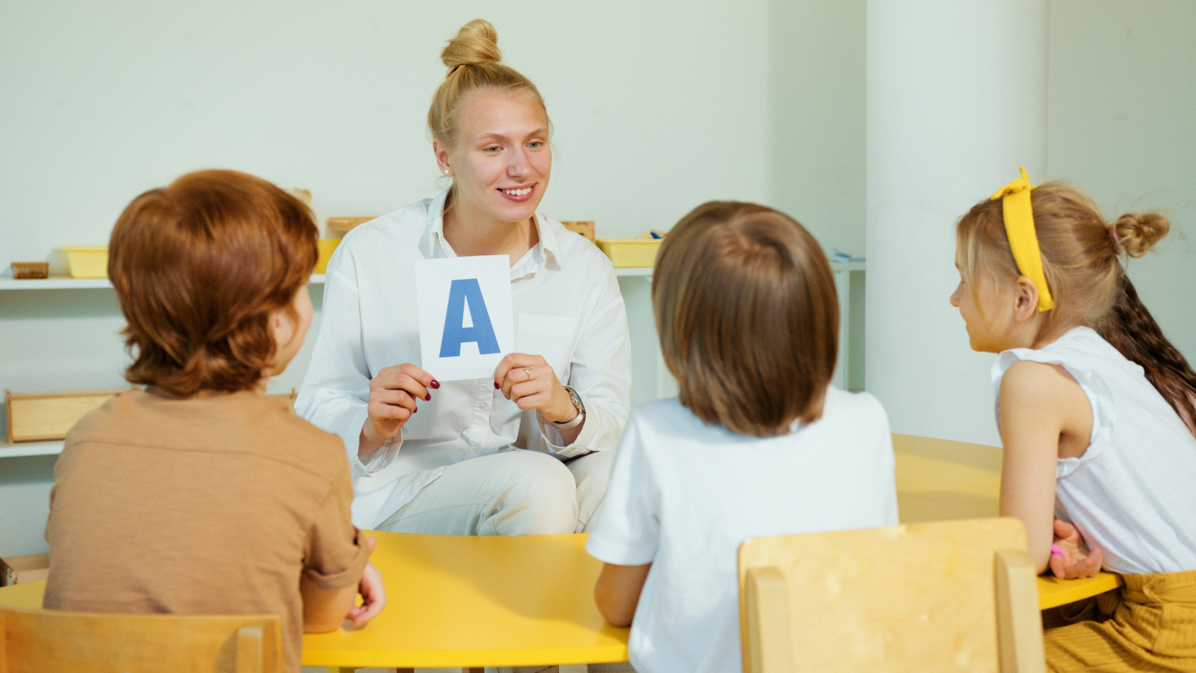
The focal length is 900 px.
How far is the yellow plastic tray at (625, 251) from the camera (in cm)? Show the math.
Endpoints: (596, 244), (660, 244)
Real size ≈ 23.6 cm
Apparent size = 660 - 596 = 64 px
Distance from the camera = focal length * real size / apparent size = 900 * 23.6 / 64 = 331.9 cm
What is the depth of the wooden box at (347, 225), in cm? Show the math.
Endpoints: (328, 218), (376, 217)
Real size ≈ 16.8 cm
Apparent size = sqrt((376 - 328)^2 + (218 - 217)^2) = 48 px
Distance from the camera = focal length * real size / apparent size = 900 * 16.8 / 48 = 315.0 cm
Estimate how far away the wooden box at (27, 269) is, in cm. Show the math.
Endpoints: (11, 270), (48, 270)
Real size ≈ 11.9 cm
Apparent size = 48 - 11 = 37 px
Distance from the camera = focal length * real size / apparent size = 900 * 11.9 / 37 = 289.5 cm
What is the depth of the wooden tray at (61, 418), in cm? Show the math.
Endpoints: (6, 392), (124, 390)
Real size ≈ 37.7 cm
Apparent size = sqrt((124 - 6)^2 + (392 - 390)^2) = 118 px
Distance from the camera = focal length * real size / apparent size = 900 * 37.7 / 118 = 287.5 cm
